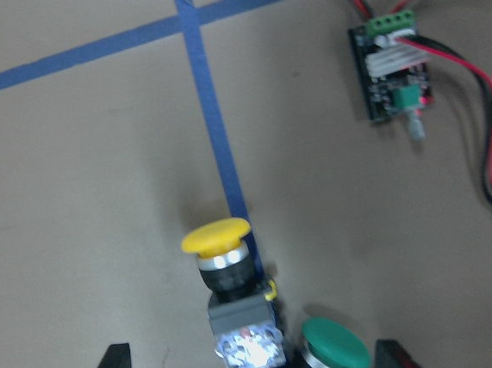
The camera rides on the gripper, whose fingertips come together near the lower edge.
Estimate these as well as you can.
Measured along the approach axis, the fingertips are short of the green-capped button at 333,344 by 5cm.
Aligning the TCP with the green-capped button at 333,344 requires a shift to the right.
